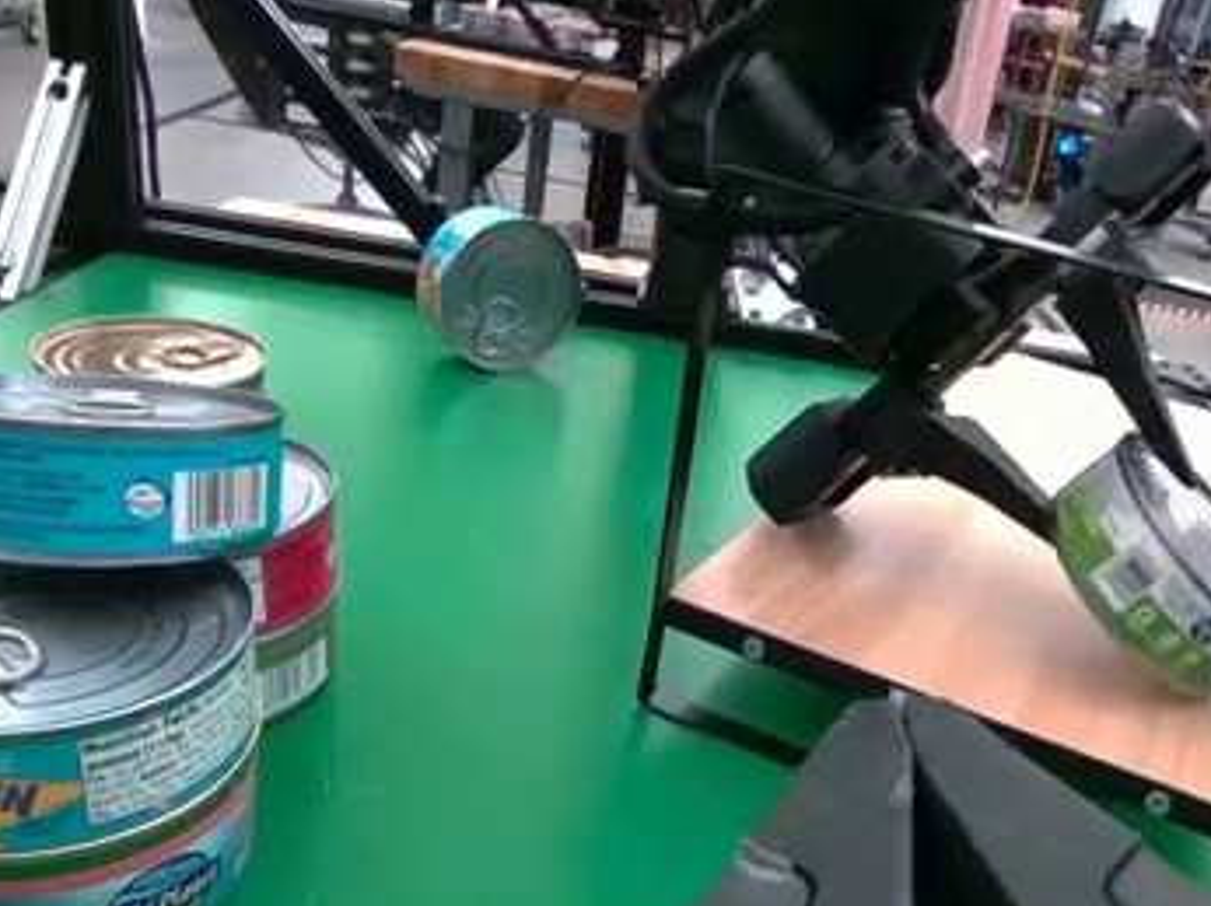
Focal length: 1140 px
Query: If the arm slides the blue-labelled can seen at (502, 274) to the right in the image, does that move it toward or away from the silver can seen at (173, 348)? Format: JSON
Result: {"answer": "away from"}
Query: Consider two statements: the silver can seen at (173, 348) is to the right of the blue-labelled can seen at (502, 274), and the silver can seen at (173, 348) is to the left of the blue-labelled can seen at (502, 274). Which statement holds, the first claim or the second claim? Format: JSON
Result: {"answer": "the second claim"}
